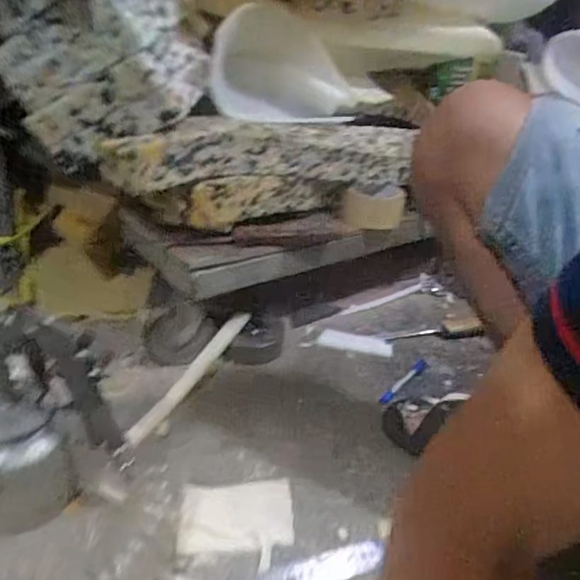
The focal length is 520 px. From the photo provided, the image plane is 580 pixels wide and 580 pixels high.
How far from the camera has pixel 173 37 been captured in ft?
2.16

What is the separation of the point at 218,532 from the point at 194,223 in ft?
1.19

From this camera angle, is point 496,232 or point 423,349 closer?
point 496,232

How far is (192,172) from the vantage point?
0.63 m

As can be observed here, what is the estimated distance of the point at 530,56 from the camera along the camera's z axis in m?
1.52

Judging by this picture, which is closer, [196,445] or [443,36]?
[196,445]

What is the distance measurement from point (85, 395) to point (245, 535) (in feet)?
0.70

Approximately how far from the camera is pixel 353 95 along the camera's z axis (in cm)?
84.6

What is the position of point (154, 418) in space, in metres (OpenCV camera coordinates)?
(-0.168, 0.159, 0.640)

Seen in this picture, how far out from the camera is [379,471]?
629 mm

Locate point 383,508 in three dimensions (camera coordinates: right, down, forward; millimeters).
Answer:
(105, 246, 578)

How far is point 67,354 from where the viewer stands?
1.461 feet

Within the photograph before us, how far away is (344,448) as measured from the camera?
65.7 centimetres

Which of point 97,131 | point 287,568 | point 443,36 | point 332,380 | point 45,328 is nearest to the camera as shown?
point 45,328

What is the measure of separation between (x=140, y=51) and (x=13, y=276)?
1.435ft

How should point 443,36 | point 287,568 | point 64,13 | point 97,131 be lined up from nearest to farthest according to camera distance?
1. point 287,568
2. point 64,13
3. point 97,131
4. point 443,36

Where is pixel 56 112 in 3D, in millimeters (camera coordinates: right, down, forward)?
(-299, -228, 660)

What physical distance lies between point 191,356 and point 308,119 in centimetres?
40.7

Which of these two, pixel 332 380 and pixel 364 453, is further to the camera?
pixel 332 380

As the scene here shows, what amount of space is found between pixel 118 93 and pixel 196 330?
0.32m

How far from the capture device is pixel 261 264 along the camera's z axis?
707 mm

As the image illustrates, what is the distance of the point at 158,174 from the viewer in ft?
2.00

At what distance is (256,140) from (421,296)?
491 millimetres
